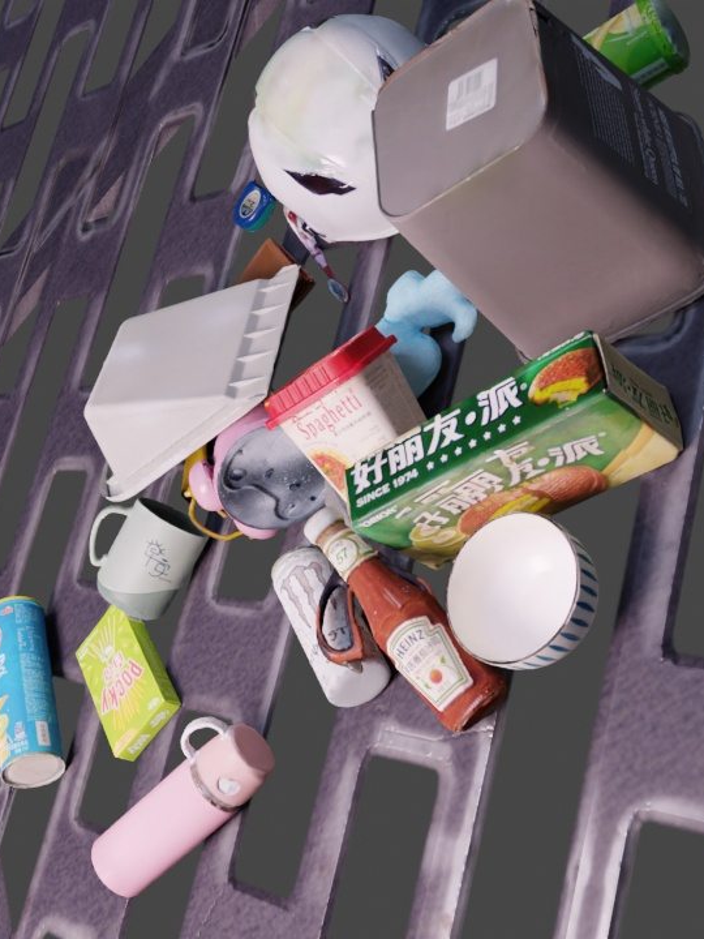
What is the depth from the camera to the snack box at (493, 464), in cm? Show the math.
Edges: (357, 533), (657, 381)
True span across the view ≈ 26.1 cm
Span in the image = sqrt((657 - 357)^2 + (533 - 381)^2) = 336 px
Focal length ≈ 1200 px
Depth = focal length * true span / span in the image = 1200 * 26.1 / 336 = 93.2 cm
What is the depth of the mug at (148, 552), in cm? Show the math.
Edges: (167, 505), (115, 607)
True span across the view ≈ 11.9 cm
Span in the image = sqrt((167 - 115)^2 + (607 - 505)^2) = 114 px
Depth = focal length * true span / span in the image = 1200 * 11.9 / 114 = 125.3 cm
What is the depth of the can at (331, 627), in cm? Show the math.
Edges: (291, 550), (368, 702)
True span across the view ≈ 14.9 cm
Span in the image = sqrt((368 - 291)^2 + (702 - 550)^2) = 170 px
Depth = focal length * true span / span in the image = 1200 * 14.9 / 170 = 105.2 cm
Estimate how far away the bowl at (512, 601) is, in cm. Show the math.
Edges: (521, 512), (521, 670)
True span across the view ≈ 11.9 cm
Span in the image = 670 - 512 = 158 px
Depth = focal length * true span / span in the image = 1200 * 11.9 / 158 = 90.4 cm
